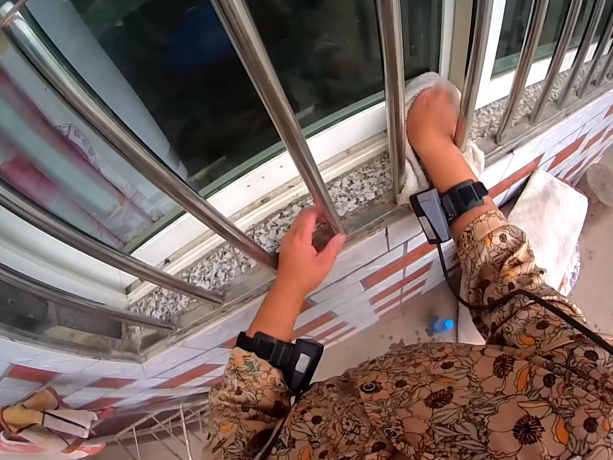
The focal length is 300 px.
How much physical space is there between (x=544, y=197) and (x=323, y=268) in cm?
60.5

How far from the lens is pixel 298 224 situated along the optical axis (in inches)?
14.81

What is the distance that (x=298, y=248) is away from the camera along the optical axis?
36.9 cm

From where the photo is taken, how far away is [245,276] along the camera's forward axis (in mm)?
439

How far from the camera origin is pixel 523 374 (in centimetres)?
16.2

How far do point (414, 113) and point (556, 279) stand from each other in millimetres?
547

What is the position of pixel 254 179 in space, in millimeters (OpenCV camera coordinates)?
(-78, -75, 442)

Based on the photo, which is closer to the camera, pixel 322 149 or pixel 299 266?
pixel 299 266

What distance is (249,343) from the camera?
0.363 meters

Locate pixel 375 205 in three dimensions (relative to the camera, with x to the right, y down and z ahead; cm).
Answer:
(10.1, -3.5, 43.2)

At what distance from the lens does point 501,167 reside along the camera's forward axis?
1.601 ft

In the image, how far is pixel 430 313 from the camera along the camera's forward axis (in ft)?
4.117

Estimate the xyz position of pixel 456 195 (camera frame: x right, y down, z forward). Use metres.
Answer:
(0.185, -0.044, 0.338)

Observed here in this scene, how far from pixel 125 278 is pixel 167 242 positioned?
12.2cm

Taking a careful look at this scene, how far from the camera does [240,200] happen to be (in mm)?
464

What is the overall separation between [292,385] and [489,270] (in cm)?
28.1

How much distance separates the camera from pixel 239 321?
1.564 ft

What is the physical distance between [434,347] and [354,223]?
218 mm

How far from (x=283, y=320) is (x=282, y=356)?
4.7 cm
